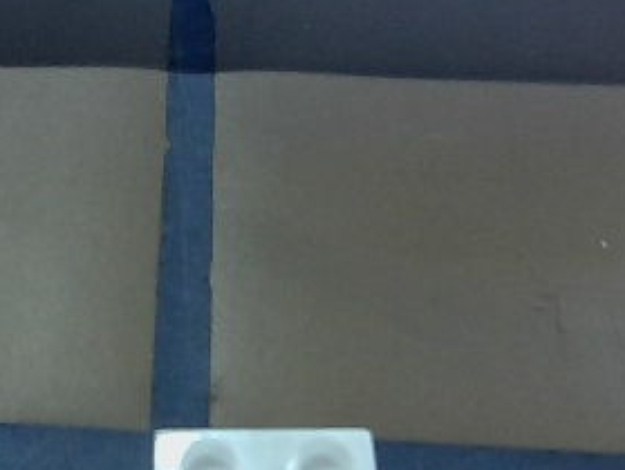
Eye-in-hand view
Operator: distance from camera to the surface at [312, 224]? A rough figure will do.
Robot: About 0.20 m
Operator: distance from camera to the surface at [144, 130]? A rough figure will do.
Robot: About 0.21 m
Operator: distance from camera to the surface at [451, 36]? A rough figure will do.
Robot: About 0.24 m
Operator: distance from camera to the surface at [433, 280]? A rough figure will do.
Robot: About 0.20 m
Operator: distance from camera to the surface at [368, 144]? A rough figure will do.
Robot: About 0.22 m
